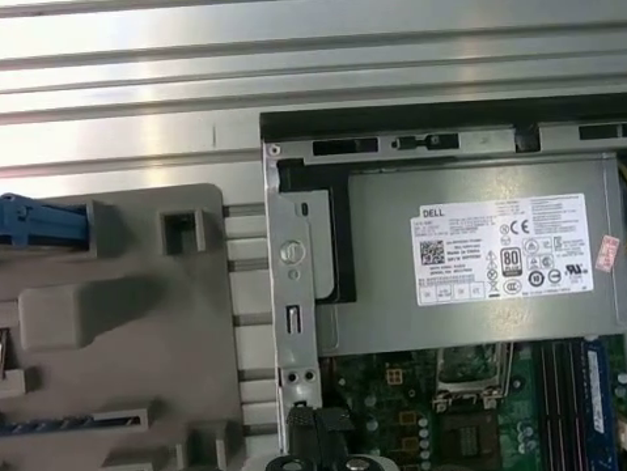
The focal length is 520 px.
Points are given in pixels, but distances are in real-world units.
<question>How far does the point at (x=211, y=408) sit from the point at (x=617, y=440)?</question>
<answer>Just about 27.9 cm.</answer>
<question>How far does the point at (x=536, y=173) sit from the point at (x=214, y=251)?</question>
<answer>Just about 22.1 cm.</answer>
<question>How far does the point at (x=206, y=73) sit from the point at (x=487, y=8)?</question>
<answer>Just about 21.9 cm.</answer>
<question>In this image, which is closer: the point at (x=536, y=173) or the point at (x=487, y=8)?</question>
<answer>The point at (x=536, y=173) is closest.</answer>
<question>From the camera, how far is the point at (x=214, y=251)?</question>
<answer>36.9 cm.</answer>
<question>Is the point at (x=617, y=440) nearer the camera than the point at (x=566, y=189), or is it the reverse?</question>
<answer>Looks like the point at (x=566, y=189).</answer>
